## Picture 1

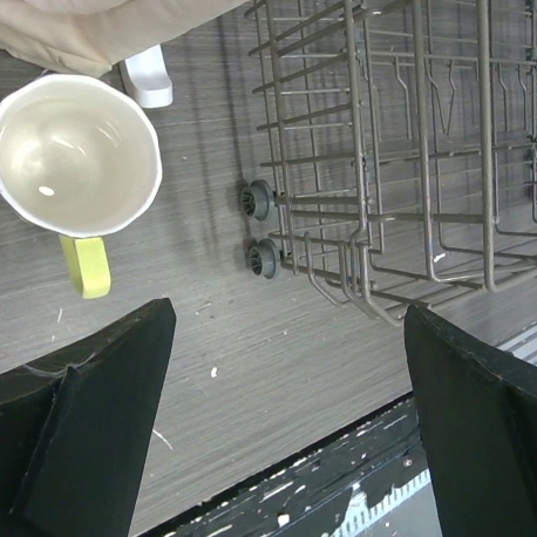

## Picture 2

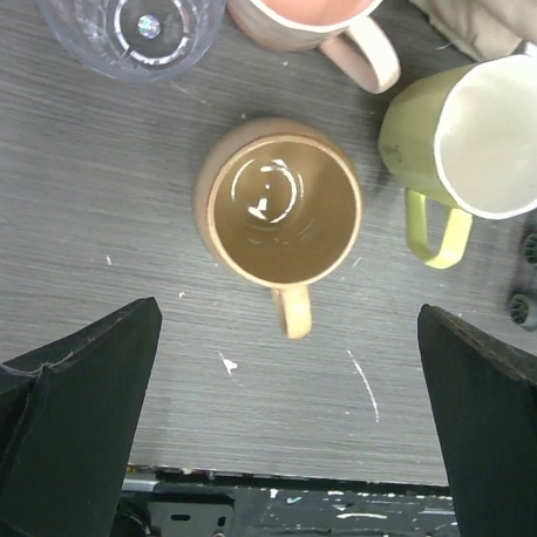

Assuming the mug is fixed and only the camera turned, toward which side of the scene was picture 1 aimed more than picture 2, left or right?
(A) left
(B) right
B
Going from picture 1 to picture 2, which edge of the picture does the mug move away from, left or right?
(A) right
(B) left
B
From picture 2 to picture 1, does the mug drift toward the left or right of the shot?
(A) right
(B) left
B
